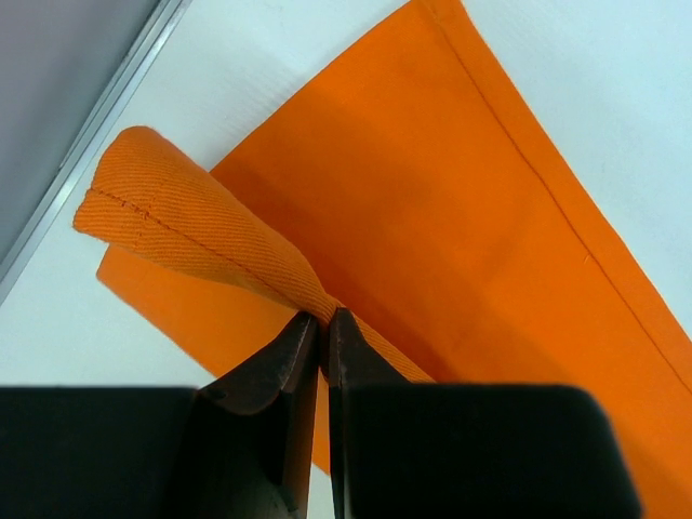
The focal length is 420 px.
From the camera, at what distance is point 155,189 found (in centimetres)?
13.0

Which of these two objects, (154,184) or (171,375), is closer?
(154,184)

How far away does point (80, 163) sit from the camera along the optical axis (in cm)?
26.4

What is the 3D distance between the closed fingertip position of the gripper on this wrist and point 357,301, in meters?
0.123

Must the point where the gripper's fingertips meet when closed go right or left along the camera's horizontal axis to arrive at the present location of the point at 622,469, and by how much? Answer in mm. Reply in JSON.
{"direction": "right", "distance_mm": 26}

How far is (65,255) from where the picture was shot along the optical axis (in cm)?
27.2

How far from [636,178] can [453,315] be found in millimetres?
150

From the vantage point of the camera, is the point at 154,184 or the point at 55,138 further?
the point at 55,138

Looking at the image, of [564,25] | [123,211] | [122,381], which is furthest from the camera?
[122,381]

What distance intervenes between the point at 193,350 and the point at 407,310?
14.4cm

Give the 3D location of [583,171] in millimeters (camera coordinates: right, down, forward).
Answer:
(157, -62, 272)

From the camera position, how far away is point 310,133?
25.6 cm

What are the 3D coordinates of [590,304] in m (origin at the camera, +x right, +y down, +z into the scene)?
(0.170, 0.026, 0.286)

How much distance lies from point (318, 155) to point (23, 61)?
0.161m

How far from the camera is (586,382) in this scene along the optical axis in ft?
0.972

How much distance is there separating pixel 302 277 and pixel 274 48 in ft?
0.580

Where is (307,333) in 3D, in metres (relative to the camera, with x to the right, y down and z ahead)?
(-0.009, 0.018, 0.117)

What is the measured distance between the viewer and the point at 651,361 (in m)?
0.297

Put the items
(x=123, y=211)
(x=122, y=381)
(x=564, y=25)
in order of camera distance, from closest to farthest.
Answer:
1. (x=123, y=211)
2. (x=564, y=25)
3. (x=122, y=381)

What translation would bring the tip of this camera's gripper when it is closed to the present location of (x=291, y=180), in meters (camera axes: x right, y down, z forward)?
(-0.025, -0.070, 0.109)

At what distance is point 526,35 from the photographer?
0.254 metres

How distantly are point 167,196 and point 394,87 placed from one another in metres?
0.173

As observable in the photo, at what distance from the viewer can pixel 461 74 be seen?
0.254 metres

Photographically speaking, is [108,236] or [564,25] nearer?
[108,236]

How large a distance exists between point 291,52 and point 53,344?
24.7 cm

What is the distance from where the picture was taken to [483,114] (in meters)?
0.259

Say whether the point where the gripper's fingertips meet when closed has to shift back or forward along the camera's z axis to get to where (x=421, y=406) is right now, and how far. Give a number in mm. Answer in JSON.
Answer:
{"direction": "back", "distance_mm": 116}
